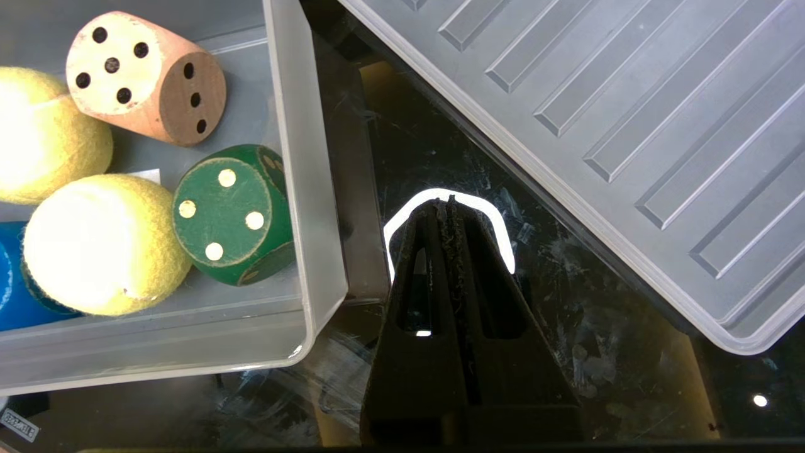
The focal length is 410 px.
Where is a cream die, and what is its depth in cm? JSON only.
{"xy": [141, 78], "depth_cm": 17.2}
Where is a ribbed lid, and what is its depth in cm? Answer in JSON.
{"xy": [604, 119], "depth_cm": 18.7}
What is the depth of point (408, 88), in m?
0.209
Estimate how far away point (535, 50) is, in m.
0.192
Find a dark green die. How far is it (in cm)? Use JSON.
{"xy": [233, 214], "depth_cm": 16.3}
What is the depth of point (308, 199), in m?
0.157
